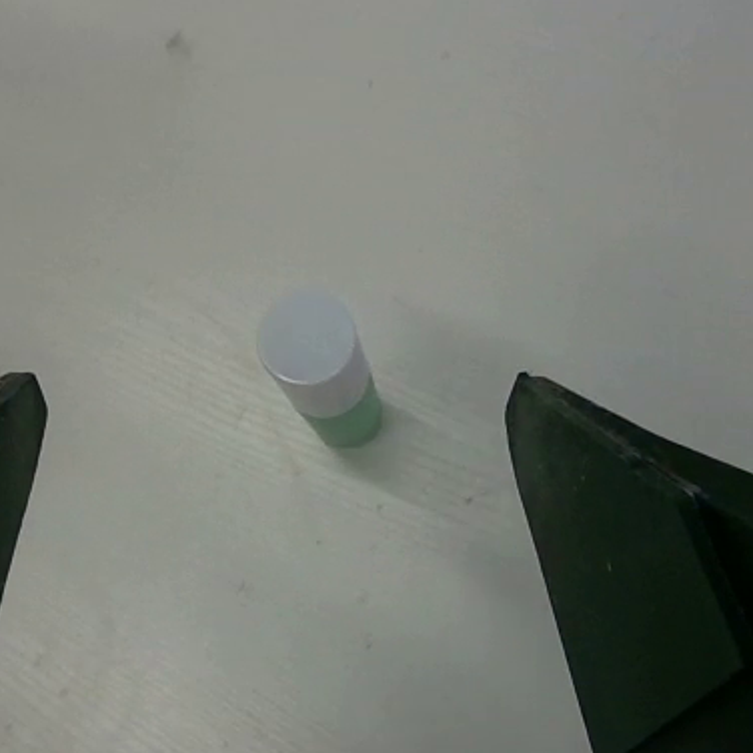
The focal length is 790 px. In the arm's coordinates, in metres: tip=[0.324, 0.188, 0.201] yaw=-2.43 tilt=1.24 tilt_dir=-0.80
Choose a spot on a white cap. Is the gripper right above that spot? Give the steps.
White cap: pixel (309, 345)
Going straight down, the gripper lands at: (365, 502)
Offset right in the image: about -0.005 m
Offset up in the image: about 0.034 m
Image right, in the arm's axes = (cos(yaw), sin(yaw)) = (cos(-2.43), sin(-2.43)) = (-0.757, -0.653)
Image up, in the arm's axes = (-sin(yaw), cos(yaw)) = (0.653, -0.757)
Move = offset right * image right + offset up * image up = -0.005 * (-0.757, -0.653) + 0.034 * (0.653, -0.757) = (0.026, -0.022) m
New position = tip + move = (0.324, 0.188) + (0.026, -0.022) = (0.350, 0.166) m
Length of the move = sqrt(0.026^2 + (-0.022)^2) = 0.034 m
Lined up (within 0.02 m)? 0.034 >= 0.02, so no
